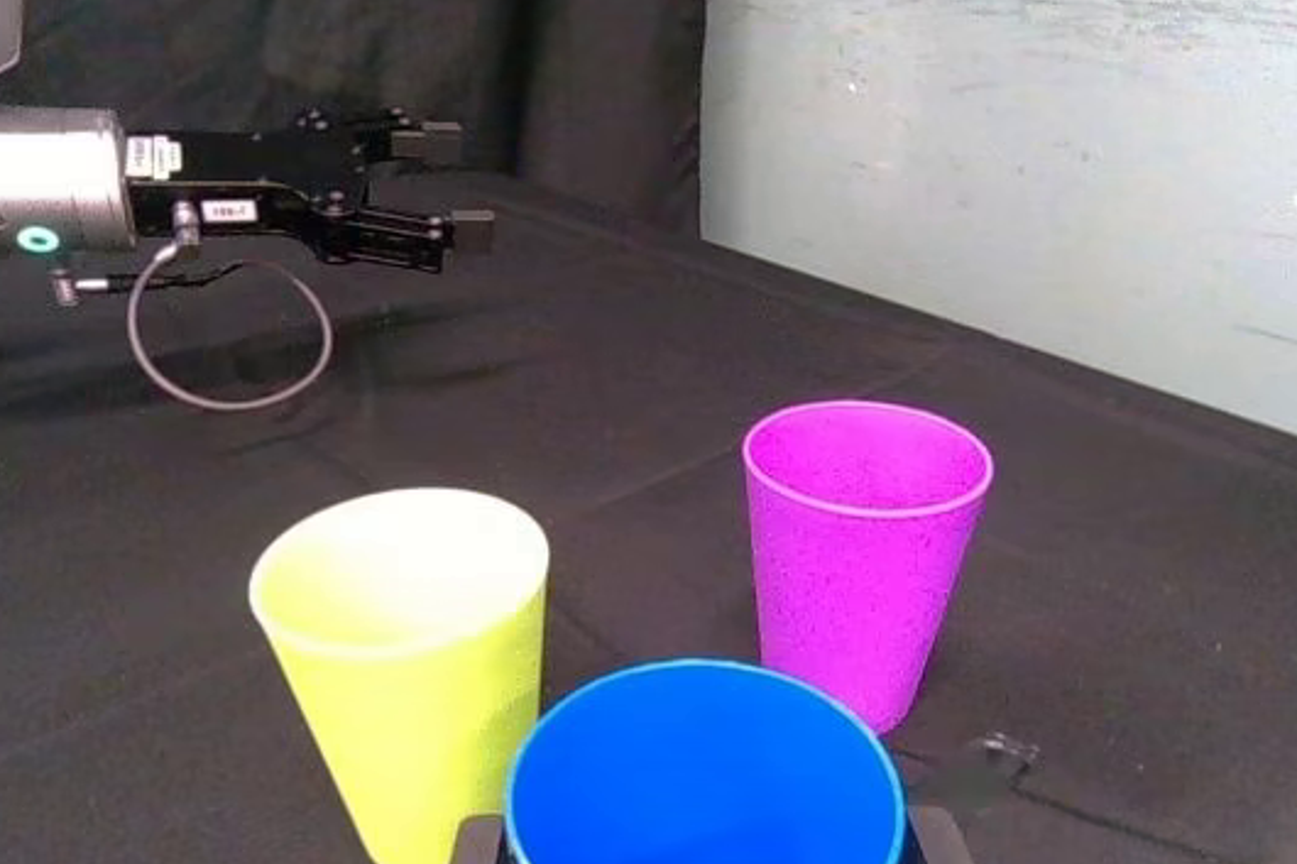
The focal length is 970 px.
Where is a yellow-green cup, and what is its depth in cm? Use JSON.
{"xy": [397, 600], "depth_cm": 23.9}
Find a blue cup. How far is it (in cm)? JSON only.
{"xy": [708, 813], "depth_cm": 18.9}
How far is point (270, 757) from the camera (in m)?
0.27
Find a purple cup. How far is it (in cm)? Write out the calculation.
Pixel: (833, 605)
Endpoints: (750, 517), (951, 589)
Size in pixels = √((951 - 750)² + (589 - 517)²) = 214 px
Physical size ≈ 5.4 cm
Depth = focal length × physical size / size in pixels = 970 × 5.4 / 214 = 24.5 cm
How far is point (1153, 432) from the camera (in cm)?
43.8
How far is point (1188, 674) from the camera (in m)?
0.30
